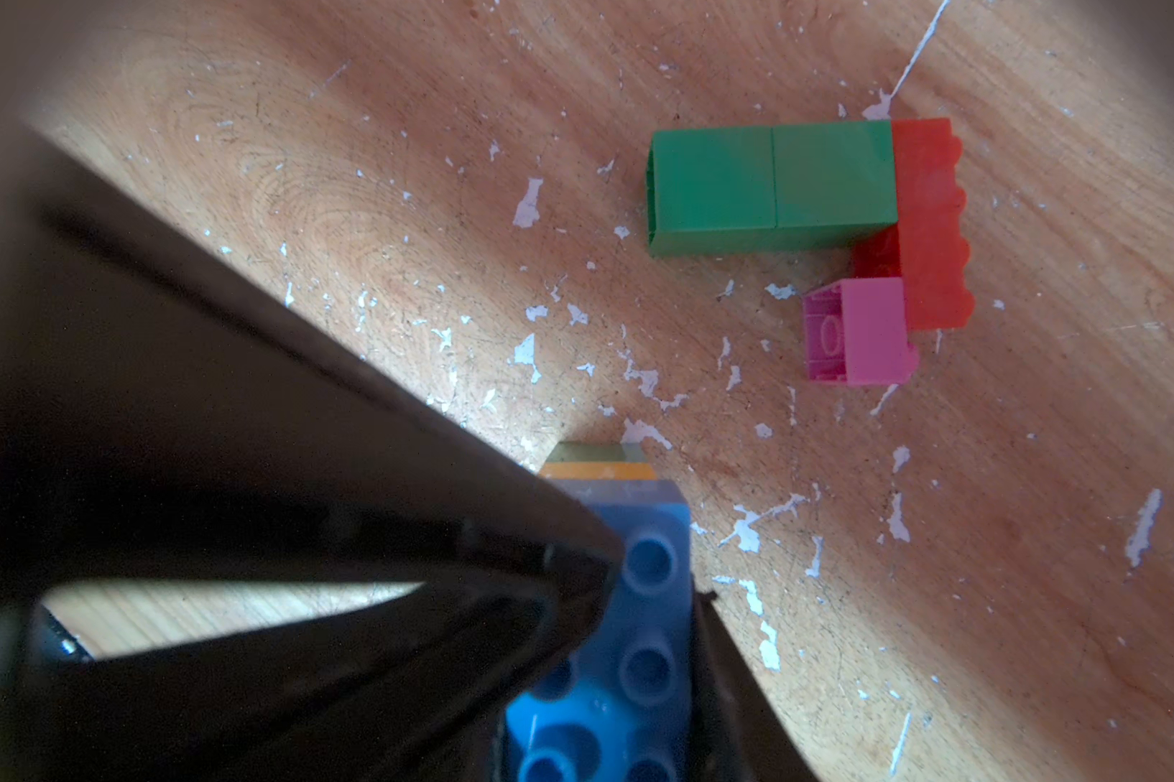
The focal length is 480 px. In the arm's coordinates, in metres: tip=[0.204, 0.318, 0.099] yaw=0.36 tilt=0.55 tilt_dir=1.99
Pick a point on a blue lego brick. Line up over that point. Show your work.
Blue lego brick: pixel (598, 725)
Spot straight below the gripper: (605, 627)
Error right in the image ≈ 0.000 m
Error up in the image ≈ -0.006 m
Image right, in the arm's axes = (cos(yaw), sin(yaw)) = (cos(0.36), sin(0.36)) = (0.936, 0.352)
Image up, in the arm's axes = (-sin(yaw), cos(yaw)) = (-0.352, 0.936)
Move = error right * image right + error up * image up = 0.000 * (0.936, 0.352) + (-0.006) * (-0.352, 0.936) = (0.002, -0.006) m
New position = tip + move = (0.204, 0.318) + (0.002, -0.006) = (0.206, 0.312) m
Distance to move = sqrt(0.002^2 + (-0.006)^2) = 0.006 m
Lined up to begin with (within 0.02 m)? 0.006 < 0.02, so yes
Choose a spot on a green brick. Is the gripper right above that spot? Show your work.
Green brick: pixel (751, 189)
Spot straight below the gripper: (605, 627)
Error right in the image ≈ 0.043 m
Error up in the image ≈ 0.102 m
Image right, in the arm's axes = (cos(yaw), sin(yaw)) = (cos(0.36), sin(0.36)) = (0.936, 0.352)
Image up, in the arm's axes = (-sin(yaw), cos(yaw)) = (-0.352, 0.936)
Move = error right * image right + error up * image up = 0.043 * (0.936, 0.352) + 0.102 * (-0.352, 0.936) = (0.004, 0.111) m
New position = tip + move = (0.204, 0.318) + (0.004, 0.111) = (0.208, 0.429) m
Distance to move = sqrt(0.004^2 + 0.111^2) = 0.111 m
Lined up (within 0.02 m)? 0.111 >= 0.02, so no
